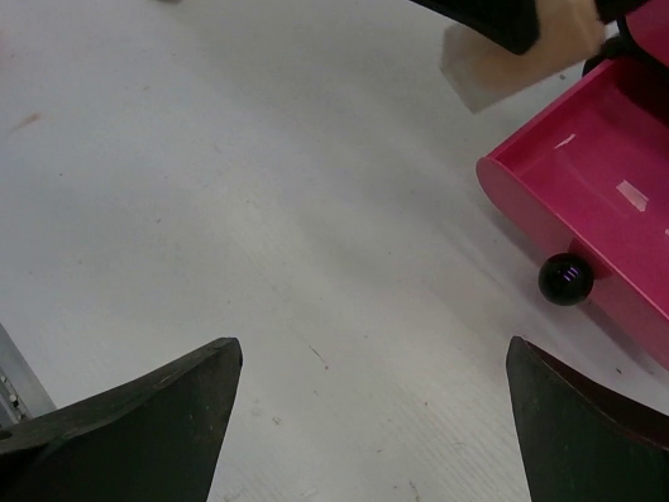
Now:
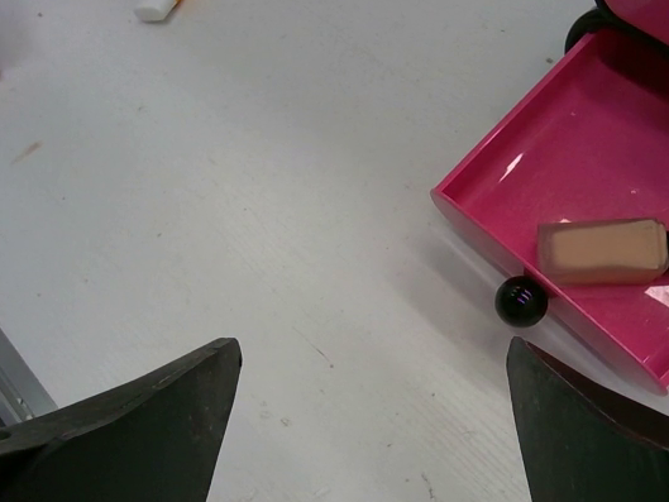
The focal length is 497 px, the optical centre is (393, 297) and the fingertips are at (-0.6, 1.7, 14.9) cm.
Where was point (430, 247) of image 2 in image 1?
[432, 255]
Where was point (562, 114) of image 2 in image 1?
[580, 129]
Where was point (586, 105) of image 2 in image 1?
[601, 125]
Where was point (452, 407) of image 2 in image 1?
[443, 418]
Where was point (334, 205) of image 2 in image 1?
[339, 204]
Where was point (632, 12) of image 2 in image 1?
[654, 43]
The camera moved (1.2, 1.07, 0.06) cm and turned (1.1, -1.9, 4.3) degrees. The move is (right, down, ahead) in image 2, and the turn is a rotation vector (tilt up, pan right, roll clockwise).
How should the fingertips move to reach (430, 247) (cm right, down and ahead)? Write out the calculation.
Same point in image 1: (432, 255)
Lens distortion: small
Without the rotation = (432, 255) rotated by (-1.1, 1.9, -4.3) degrees = (446, 261)
Parallax in x = 446 − 430 = 16 px
Pixels from centre = 446 − 393 = 53 px
Depth = (focal length × move right − pixels from centre × move ahead) ÷ parallax = (497 × 1.2 − 53 × 0.06) ÷ 16 = (596.4 − 3.18) ÷ 16 = 593.22 ÷ 16 = 37.1 cm
Right of the camera = (x − centre x) × depth ÷ focal length = (430 − 393) × 37.1 ÷ 497 = 2.8 cm
Down from the camera = (y − centre y) × depth ÷ focal length = (247 − 297) × 37.1 ÷ 497 = -3.7 cm
From the fingertips = (right, down, depth) − fingertips = (2.8, -3.7, 37.1) − (-0.6, 1.7, 14.9) = (3.4, -5.4, 22.2) cm
Would closing now pinch that exact spot? no
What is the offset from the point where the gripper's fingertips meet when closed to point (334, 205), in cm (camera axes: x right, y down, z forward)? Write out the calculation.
Same point in image 1: (339, 204)
Lens distortion: small
Without the rotation = (339, 204) rotated by (-1.1, 1.9, -4.3) degrees = (349, 218)
Parallax in x = 349 − 334 = 15 px
Pixels from centre = 349 − 393 = -44 px
Depth = (focal length × move right − pixels from centre × move ahead) ÷ parallax = (497 × 1.2 − (-44) × 0.06) ÷ 15 = (596.4 − (-2.64)) ÷ 15 = 599.04 ÷ 15 = 39.9 cm
Right of the camera = (x − centre x) × depth ÷ focal length = (334 − 393) × 39.9 ÷ 497 = -4.7 cm
Down from the camera = (y − centre y) × depth ÷ focal length = (205 − 297) × 39.9 ÷ 497 = -7.4 cm
From the fingertips = (right, down, depth) − fingertips = (-4.7, -7.4, 39.9) − (-0.6, 1.7, 14.9) = (-4.1, -9.1, 25.0) cm
Would closing now pinch that exact spot? no
